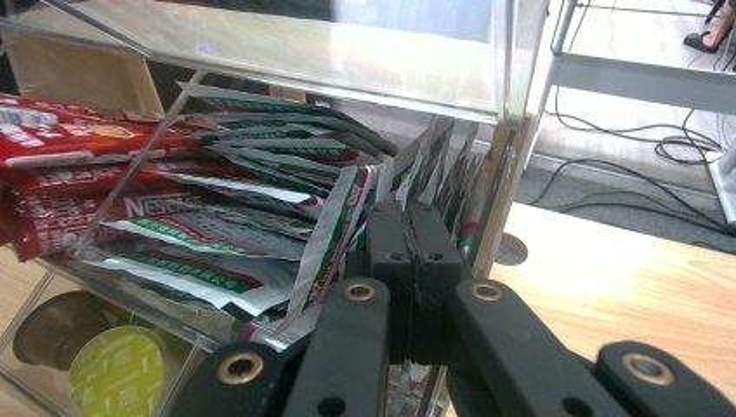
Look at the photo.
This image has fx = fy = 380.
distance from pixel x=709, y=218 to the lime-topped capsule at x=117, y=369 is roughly 74 in
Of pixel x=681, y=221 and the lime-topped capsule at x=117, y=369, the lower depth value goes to the lime-topped capsule at x=117, y=369.
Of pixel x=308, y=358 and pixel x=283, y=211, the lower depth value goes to pixel x=308, y=358.
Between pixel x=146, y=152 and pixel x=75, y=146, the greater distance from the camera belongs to pixel x=146, y=152.
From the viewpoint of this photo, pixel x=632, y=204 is 59 in away.
